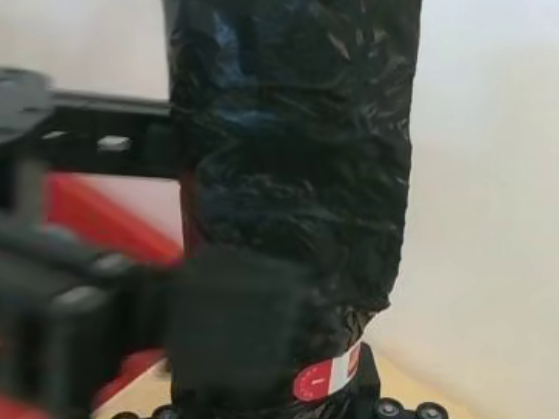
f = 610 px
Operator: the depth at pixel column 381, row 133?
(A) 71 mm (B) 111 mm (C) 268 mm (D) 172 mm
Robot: B
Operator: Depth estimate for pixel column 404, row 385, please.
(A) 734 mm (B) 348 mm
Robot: B
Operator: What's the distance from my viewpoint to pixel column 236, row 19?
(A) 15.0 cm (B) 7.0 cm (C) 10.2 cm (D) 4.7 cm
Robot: C
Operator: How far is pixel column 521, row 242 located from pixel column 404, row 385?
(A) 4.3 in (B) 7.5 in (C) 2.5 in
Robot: A
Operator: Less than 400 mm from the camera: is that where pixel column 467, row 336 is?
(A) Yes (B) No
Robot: A
